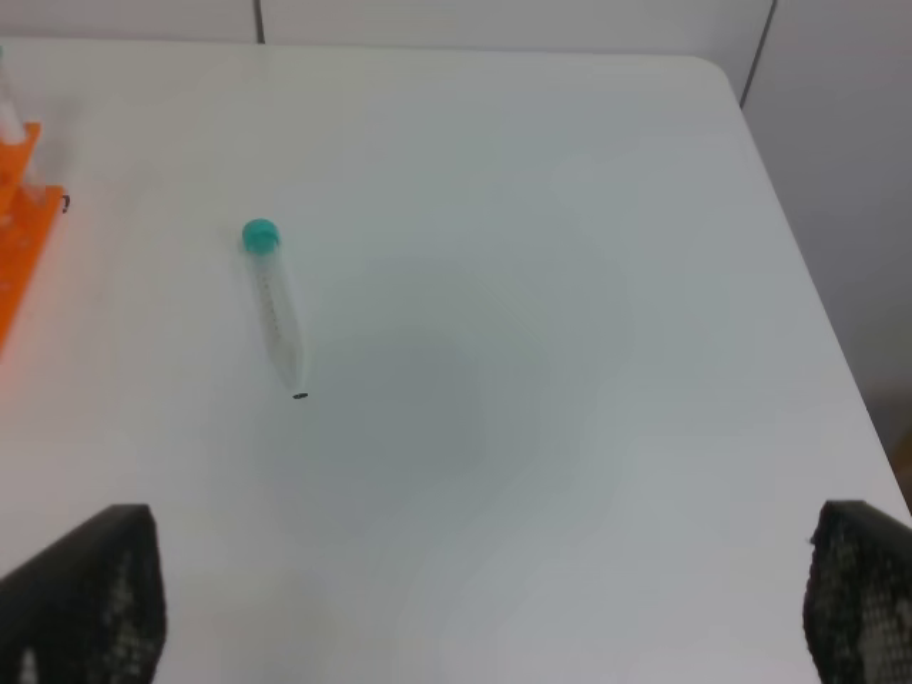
Input: Relative to the hand, does the test tube located at x=287, y=349 fall on the left or right?
Output: Hmm, left.
Input: Is the teal cap located at x=261, y=234 less than 20 centimeters from the gripper's fingertips? Write 1 for yes and 0 for no.
Output: 0
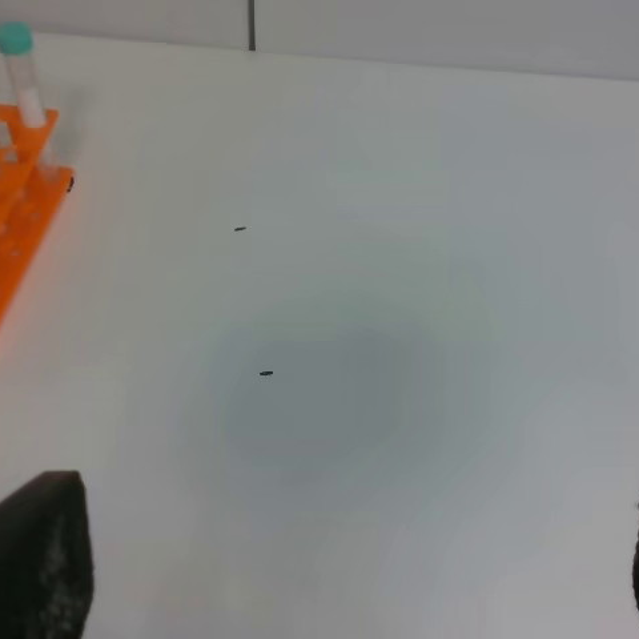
Input: Relative to the hand, does the test tube located at x=12, y=36 fall on the left or right?
Output: Hmm, left.
